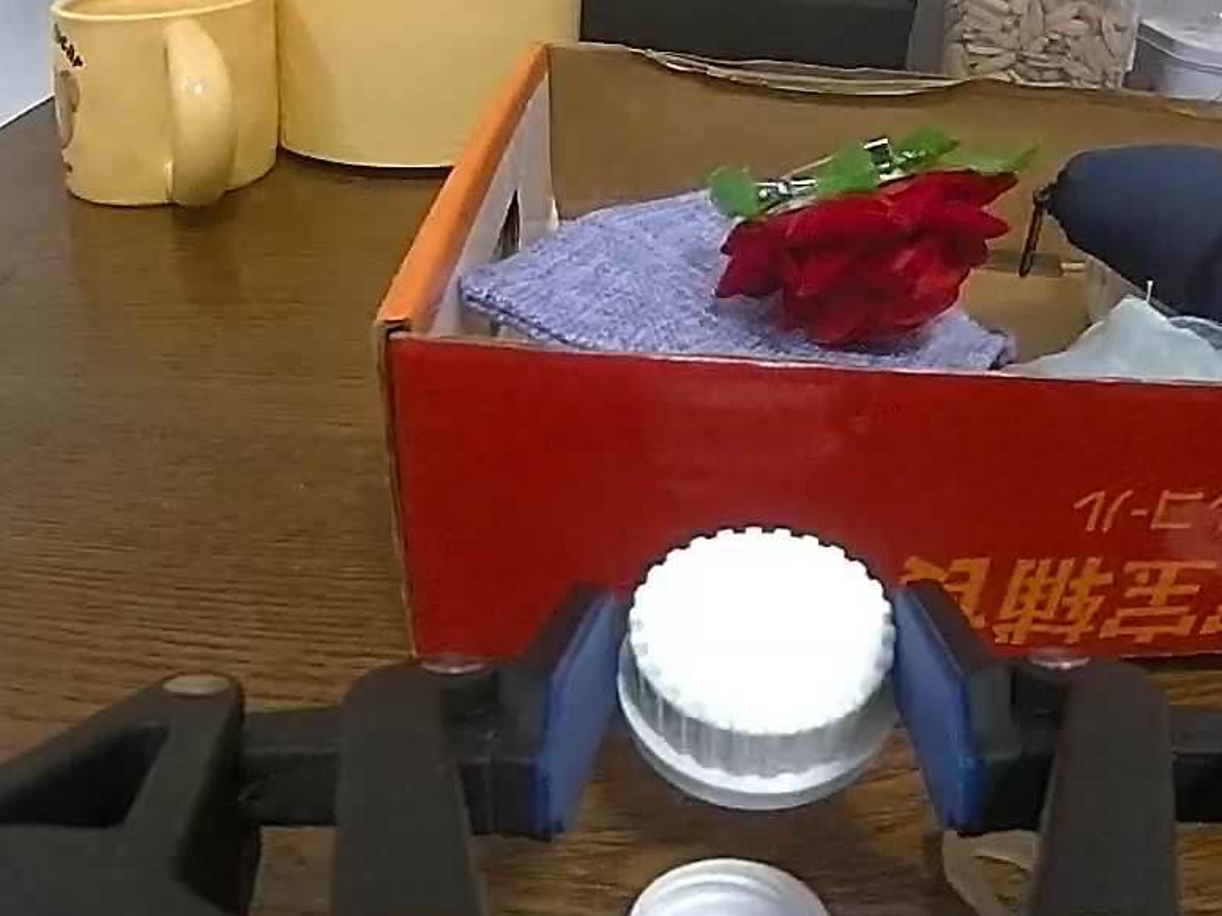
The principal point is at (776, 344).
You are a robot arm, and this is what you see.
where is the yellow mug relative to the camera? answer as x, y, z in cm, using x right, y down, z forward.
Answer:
[-22.0, -9.3, 38.6]
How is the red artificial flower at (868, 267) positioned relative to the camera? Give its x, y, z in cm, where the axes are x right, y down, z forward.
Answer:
[2.1, -1.0, 22.5]
